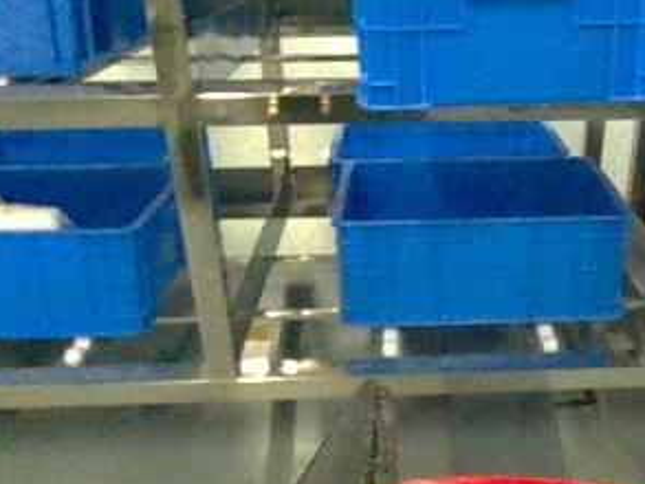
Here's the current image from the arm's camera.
Prompt: Measure how much further back pixel (x=122, y=322) is relative to the shelf @ (x=164, y=104). Give it in metres.
Response: 0.317

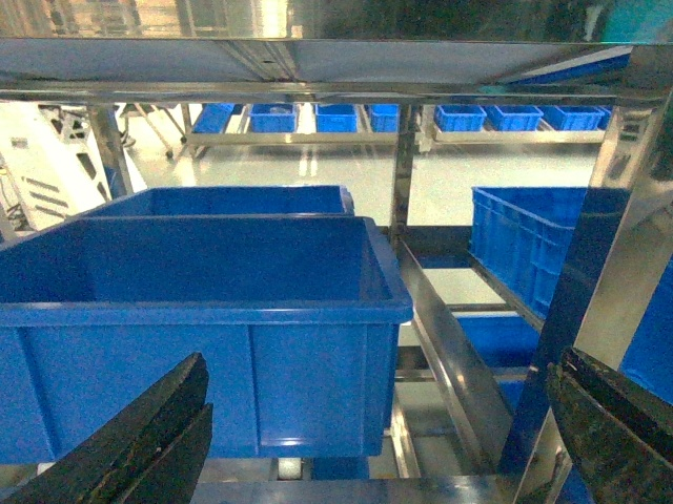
Prompt: Measure how much further back the shelf @ (x=442, y=358) is relative to pixel (x=171, y=347). Give it in metres.
Response: 0.258

